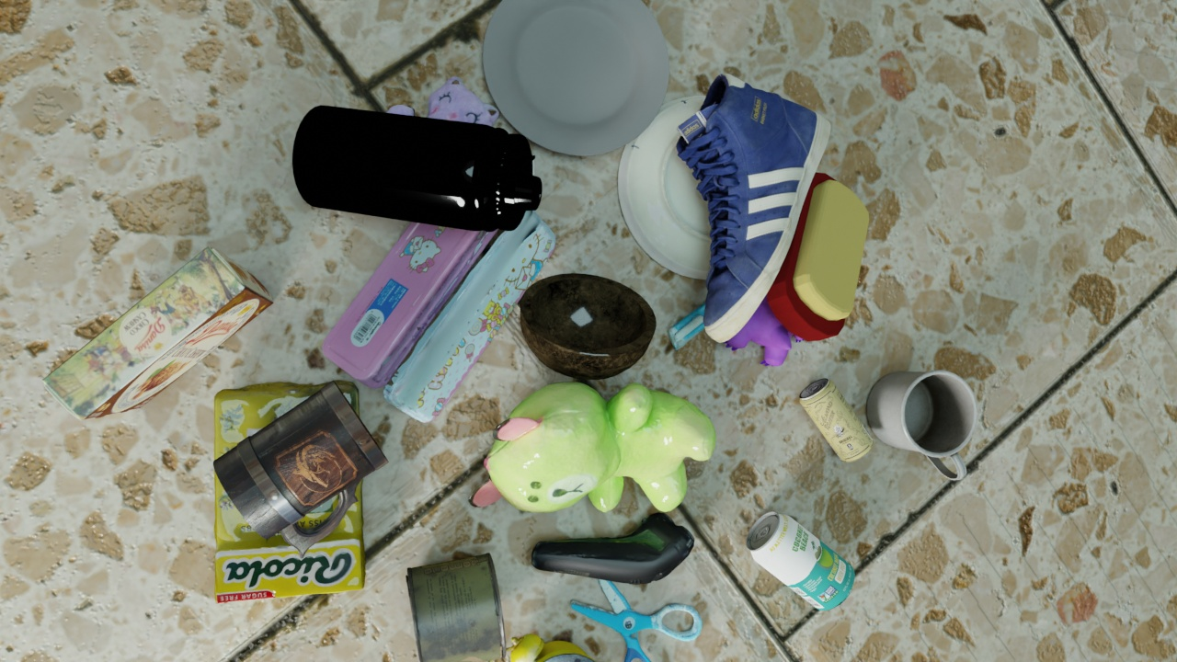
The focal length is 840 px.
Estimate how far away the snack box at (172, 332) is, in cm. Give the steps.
Edge pixels: (70, 411), (245, 270)
Physical span: about 17.5 cm
Apparent span = sqrt((245 - 70)^2 + (411 - 270)^2) = 225 px
Depth = focal length * physical span / apparent span = 840 * 17.5 / 225 = 65.3 cm
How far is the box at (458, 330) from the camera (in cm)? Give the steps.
Edge pixels: (544, 222), (402, 411)
Physical span: about 21.4 cm
Apparent span = sqrt((544 - 402)^2 + (411 - 222)^2) = 236 px
Depth = focal length * physical span / apparent span = 840 * 21.4 / 236 = 76.2 cm
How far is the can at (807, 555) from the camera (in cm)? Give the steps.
Edge pixels: (753, 523), (847, 597)
Physical span: about 11.6 cm
Apparent span = sqrt((847 - 753)^2 + (597 - 523)^2) = 120 px
Depth = focal length * physical span / apparent span = 840 * 11.6 / 120 = 81.2 cm
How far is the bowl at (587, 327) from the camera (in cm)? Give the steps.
Edge pixels: (520, 324), (656, 324)
Physical span: about 12.3 cm
Apparent span = 656 - 520 = 136 px
Depth = focal length * physical span / apparent span = 840 * 12.3 / 136 = 76.0 cm
